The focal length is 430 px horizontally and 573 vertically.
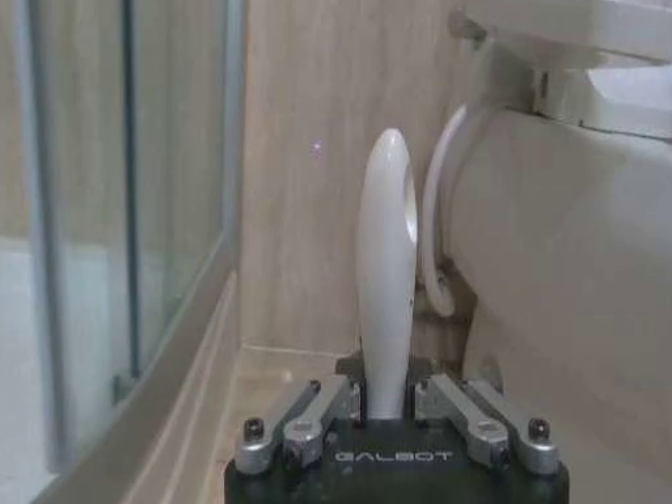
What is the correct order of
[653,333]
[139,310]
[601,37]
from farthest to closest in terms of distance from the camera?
[139,310], [653,333], [601,37]

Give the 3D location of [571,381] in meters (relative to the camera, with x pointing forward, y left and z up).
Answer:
(0.415, -0.239, -0.099)

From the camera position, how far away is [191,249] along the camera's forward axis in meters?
0.64

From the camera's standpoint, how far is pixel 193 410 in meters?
0.59

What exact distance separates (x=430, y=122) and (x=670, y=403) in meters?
0.51

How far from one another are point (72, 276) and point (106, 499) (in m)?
0.14

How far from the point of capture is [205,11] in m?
0.61

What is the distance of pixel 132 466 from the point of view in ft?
1.37

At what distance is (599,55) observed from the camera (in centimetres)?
28.1

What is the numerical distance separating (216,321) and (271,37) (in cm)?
35.4

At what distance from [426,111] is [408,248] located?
0.61 meters

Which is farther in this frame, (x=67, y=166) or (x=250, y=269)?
(x=250, y=269)

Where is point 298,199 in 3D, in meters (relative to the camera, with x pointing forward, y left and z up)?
(0.713, 0.062, 0.065)

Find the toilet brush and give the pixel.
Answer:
(385, 261)

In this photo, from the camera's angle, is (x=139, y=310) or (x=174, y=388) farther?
(x=174, y=388)

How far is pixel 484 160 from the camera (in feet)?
1.75

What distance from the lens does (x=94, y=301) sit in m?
0.38

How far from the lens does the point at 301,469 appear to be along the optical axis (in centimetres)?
12.1
